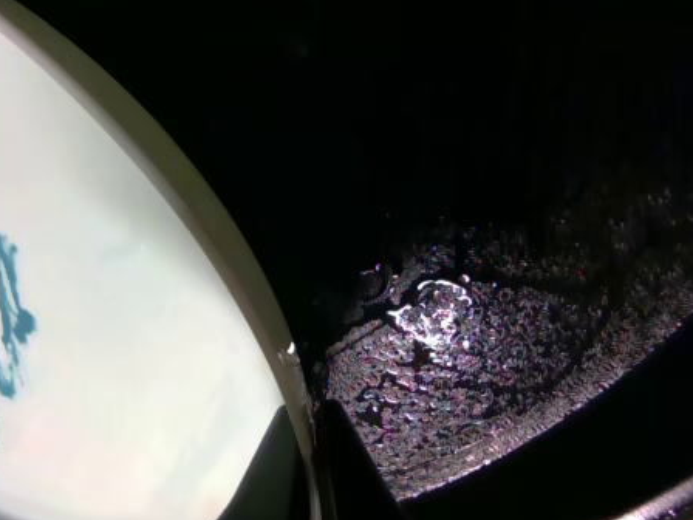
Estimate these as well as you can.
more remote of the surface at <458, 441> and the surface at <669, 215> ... surface at <458, 441>
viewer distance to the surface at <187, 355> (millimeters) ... 105
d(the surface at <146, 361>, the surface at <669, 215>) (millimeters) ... 105
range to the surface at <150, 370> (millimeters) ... 110
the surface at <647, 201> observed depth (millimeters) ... 88
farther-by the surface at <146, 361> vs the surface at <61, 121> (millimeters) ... 23
